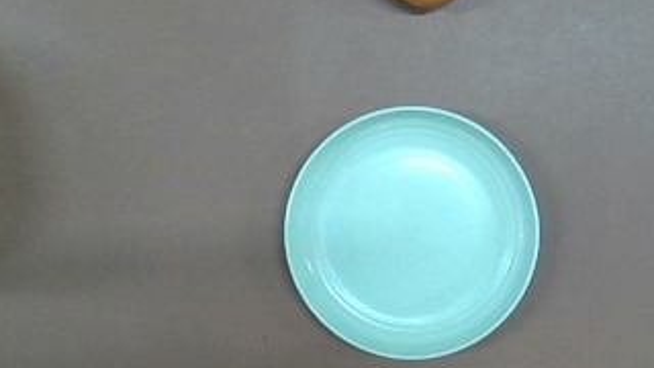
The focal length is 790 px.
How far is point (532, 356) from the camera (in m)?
0.659
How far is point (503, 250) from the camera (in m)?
0.629
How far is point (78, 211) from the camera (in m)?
0.637
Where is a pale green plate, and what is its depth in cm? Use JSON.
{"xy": [411, 209], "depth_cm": 62.6}
